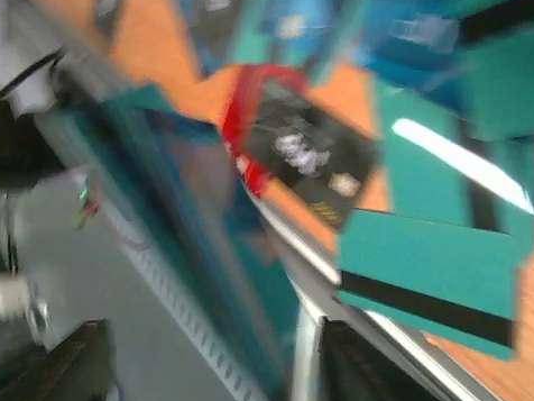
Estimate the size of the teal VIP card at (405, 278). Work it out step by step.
Physical span ≈ 8.2 cm
Endpoints: (340, 268), (518, 298)
Span in pixels = √((518 − 340)² + (298 − 268)²) = 181 px
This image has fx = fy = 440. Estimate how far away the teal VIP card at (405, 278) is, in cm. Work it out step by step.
Depth = focal length × physical span / span in pixels = 440 × 8.2 / 181 = 19.9 cm
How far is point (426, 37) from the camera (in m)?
0.174
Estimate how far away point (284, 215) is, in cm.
26.2
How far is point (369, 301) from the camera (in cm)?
22.4
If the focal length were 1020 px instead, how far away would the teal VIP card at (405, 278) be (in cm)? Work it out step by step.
Depth = focal length × physical span / span in pixels = 1020 × 8.2 / 181 = 46.2 cm
